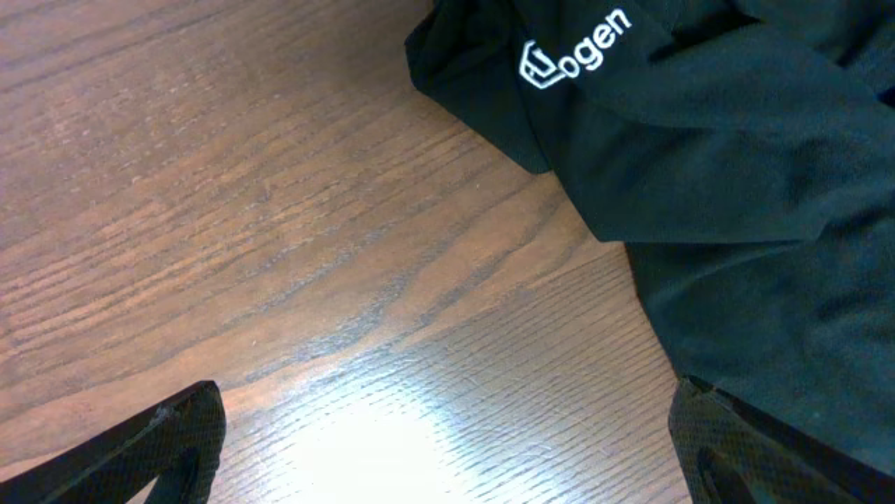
Q1. how much to nudge the hand left or right for the white logo
A1. right 4.3 cm

Q2. how much to nudge the hand left or right for the black garment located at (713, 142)
A2. right 12.3 cm

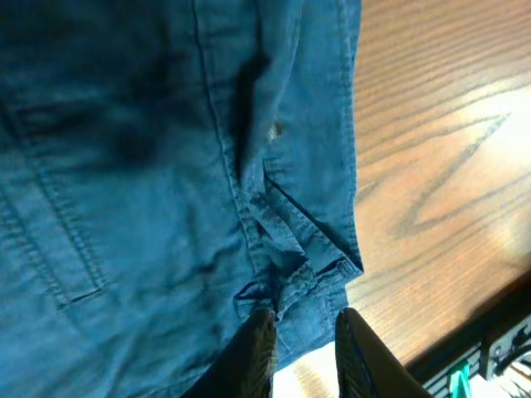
Q3. how much to nudge the hand left or right for the denim
A3. left 6.0 cm

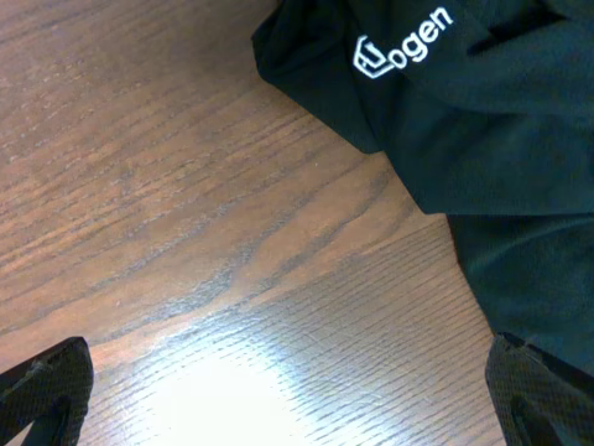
Q4. how much to nudge the hand left or right for the white logo
A4. right 4.3 cm

